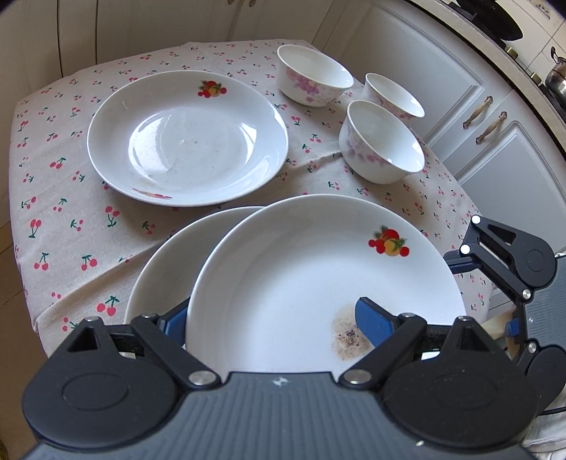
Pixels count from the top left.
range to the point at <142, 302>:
13.0 centimeters
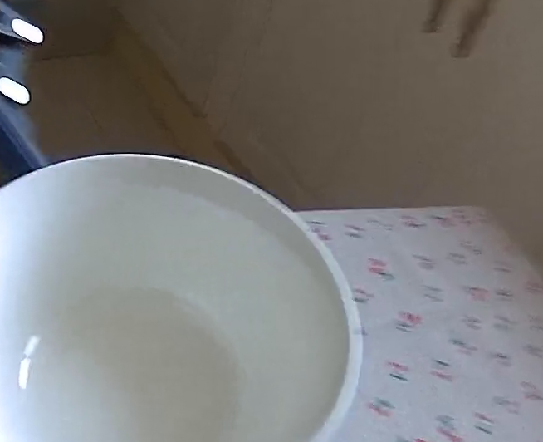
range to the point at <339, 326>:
16.1 centimeters
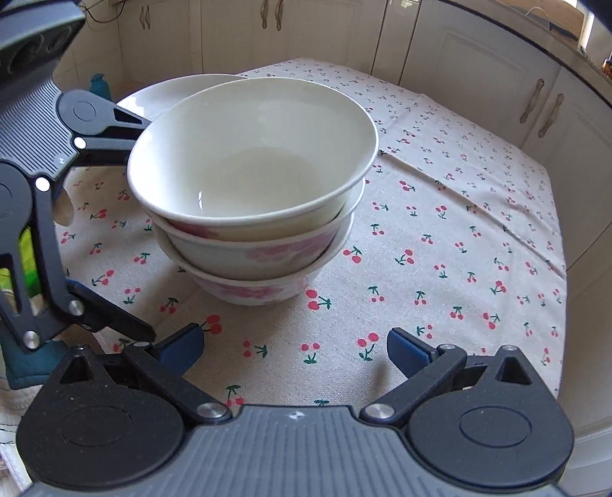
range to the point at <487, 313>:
17.2 centimeters
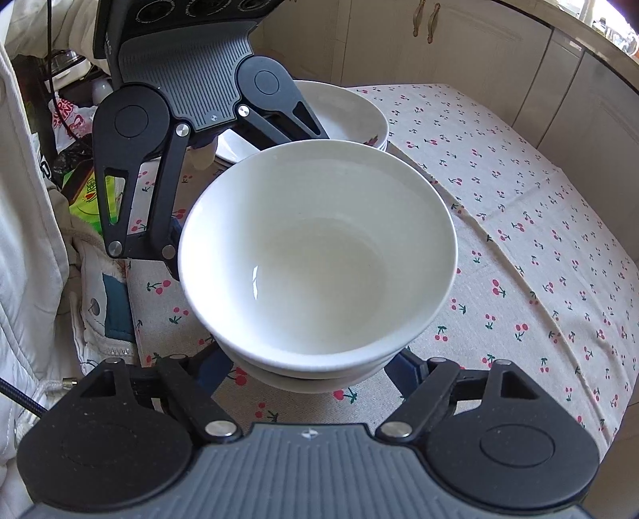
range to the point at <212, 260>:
11.8 centimeters
